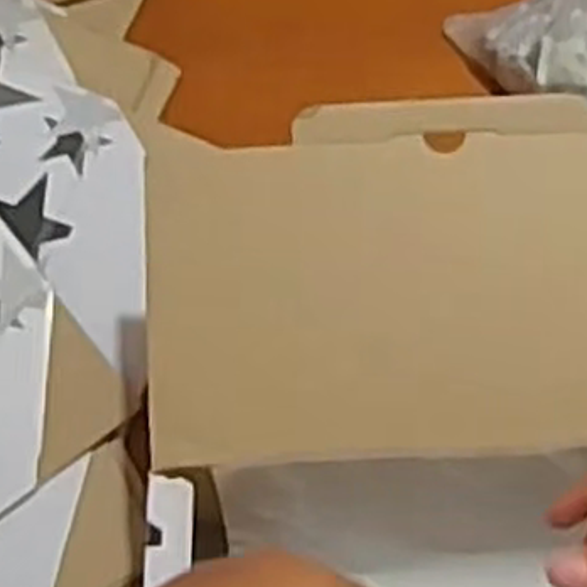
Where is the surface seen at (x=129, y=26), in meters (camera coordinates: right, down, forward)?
(-0.104, -0.170, 0.757)

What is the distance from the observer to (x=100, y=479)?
2.039ft

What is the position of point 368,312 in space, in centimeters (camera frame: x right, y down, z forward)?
(3.4, 0.9, 52.6)

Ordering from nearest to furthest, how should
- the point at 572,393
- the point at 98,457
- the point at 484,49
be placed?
the point at 572,393, the point at 98,457, the point at 484,49

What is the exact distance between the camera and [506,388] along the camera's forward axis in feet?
1.697

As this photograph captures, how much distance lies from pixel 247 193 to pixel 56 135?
19.7 cm

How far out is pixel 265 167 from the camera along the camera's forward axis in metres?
0.542

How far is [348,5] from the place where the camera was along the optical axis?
782 mm

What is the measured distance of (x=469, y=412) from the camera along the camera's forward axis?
517 millimetres

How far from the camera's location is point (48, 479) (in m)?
0.617

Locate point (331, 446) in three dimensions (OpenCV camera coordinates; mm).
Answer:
(17, 68, 518)

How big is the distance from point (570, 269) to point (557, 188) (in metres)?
0.038

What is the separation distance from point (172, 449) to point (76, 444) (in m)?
0.117

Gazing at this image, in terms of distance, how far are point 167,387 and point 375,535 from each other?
0.414 feet

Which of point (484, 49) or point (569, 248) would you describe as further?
point (484, 49)

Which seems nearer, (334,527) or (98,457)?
(334,527)

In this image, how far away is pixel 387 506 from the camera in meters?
0.543

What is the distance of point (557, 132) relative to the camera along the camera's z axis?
1.744ft

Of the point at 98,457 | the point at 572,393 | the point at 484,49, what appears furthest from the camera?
the point at 484,49

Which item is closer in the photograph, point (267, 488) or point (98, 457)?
point (267, 488)

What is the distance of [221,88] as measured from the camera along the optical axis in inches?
29.67

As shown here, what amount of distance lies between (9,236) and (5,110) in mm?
85

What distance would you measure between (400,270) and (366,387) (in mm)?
55
